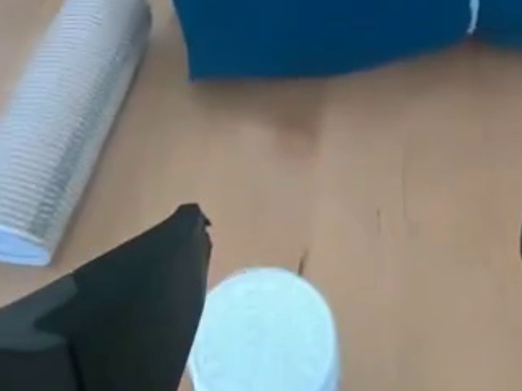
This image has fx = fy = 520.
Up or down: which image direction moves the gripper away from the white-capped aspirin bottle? Up.
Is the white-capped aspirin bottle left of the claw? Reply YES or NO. YES.
